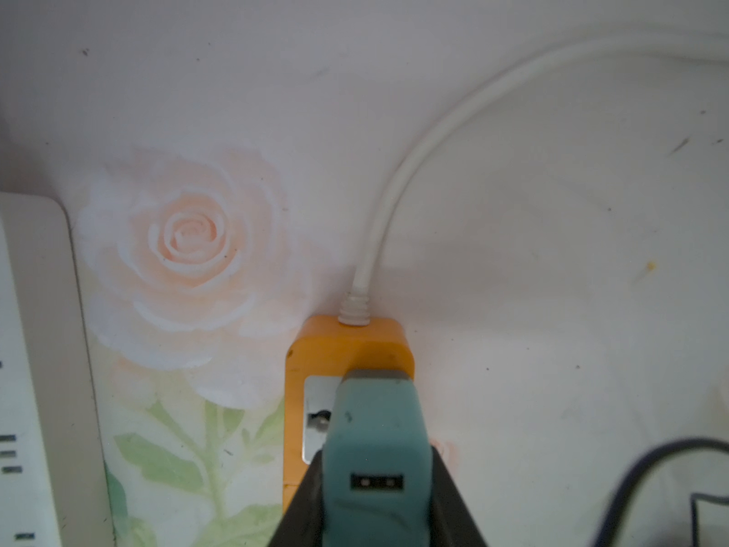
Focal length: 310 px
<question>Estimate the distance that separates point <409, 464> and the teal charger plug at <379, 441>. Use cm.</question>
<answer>around 0.9 cm</answer>
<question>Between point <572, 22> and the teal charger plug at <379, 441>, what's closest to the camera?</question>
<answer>the teal charger plug at <379, 441></answer>
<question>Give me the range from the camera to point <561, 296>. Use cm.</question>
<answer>around 14.5 cm</answer>
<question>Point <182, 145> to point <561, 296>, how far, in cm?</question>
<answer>around 18.7 cm</answer>
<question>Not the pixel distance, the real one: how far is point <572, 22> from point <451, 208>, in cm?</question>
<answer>around 8.8 cm</answer>
